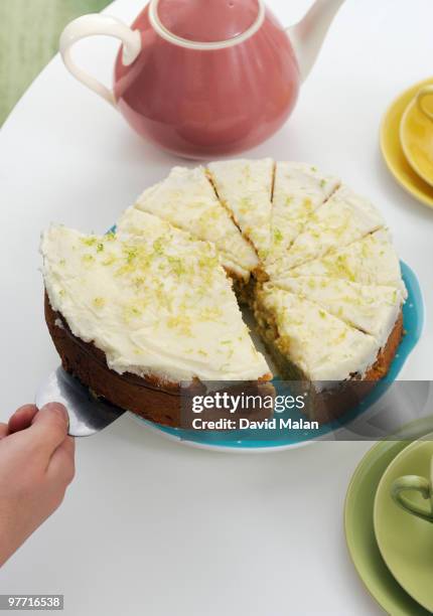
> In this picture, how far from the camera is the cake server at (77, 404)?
It's roughly 91.1 cm from the lens.
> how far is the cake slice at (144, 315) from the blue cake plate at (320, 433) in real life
Roughly 15.5 cm.
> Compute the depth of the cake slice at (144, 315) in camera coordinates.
I'd say 90.4 cm.
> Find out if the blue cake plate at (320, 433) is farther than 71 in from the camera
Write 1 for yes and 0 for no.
0
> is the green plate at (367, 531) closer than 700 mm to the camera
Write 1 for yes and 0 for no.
0
